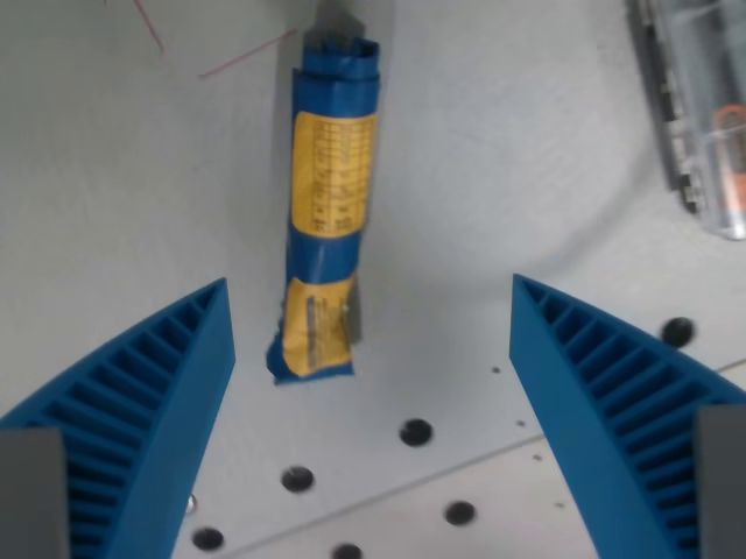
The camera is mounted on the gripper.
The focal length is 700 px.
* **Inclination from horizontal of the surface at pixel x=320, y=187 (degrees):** 23
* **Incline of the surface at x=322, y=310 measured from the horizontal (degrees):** 9
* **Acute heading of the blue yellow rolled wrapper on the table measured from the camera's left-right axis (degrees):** 85
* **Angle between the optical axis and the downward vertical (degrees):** 25
